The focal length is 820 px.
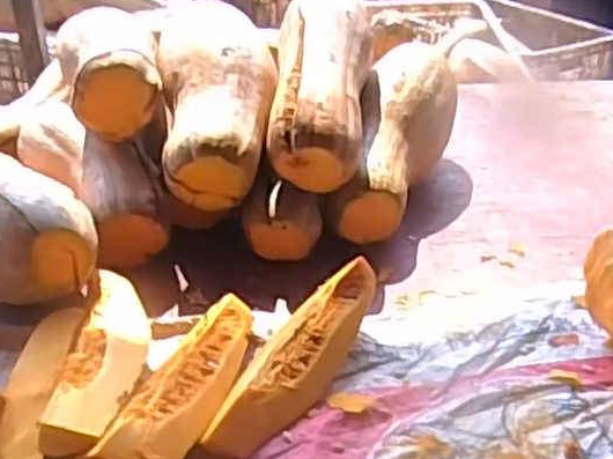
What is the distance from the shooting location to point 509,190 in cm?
106.9

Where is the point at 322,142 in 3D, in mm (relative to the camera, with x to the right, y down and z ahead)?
(16, -89, 849)

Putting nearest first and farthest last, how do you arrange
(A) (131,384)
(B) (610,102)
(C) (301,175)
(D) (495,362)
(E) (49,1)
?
(A) (131,384)
(D) (495,362)
(C) (301,175)
(B) (610,102)
(E) (49,1)

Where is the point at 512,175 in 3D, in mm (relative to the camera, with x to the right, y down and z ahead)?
(282, -74, 1111)

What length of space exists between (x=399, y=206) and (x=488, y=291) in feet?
0.470

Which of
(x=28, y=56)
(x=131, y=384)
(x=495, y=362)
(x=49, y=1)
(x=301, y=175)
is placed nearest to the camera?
(x=131, y=384)

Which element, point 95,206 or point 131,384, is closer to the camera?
point 131,384

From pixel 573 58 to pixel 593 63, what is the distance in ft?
0.193

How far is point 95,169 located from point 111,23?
8.24 inches

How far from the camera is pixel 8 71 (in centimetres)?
213.8

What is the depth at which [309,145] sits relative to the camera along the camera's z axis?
849mm

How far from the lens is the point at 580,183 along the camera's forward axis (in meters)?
1.074

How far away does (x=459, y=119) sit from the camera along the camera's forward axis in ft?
4.238

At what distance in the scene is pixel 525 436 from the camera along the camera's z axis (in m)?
0.668

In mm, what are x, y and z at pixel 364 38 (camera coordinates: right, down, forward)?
(71, -231, 1002)

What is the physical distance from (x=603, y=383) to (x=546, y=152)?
1.726ft

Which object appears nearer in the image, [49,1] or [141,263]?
[141,263]

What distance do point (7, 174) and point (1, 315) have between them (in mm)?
143

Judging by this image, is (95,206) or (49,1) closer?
(95,206)

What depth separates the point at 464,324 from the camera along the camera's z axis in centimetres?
79.9

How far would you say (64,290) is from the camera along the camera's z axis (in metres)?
0.773

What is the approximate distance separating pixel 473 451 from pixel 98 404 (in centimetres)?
30.2

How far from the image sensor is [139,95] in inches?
35.83
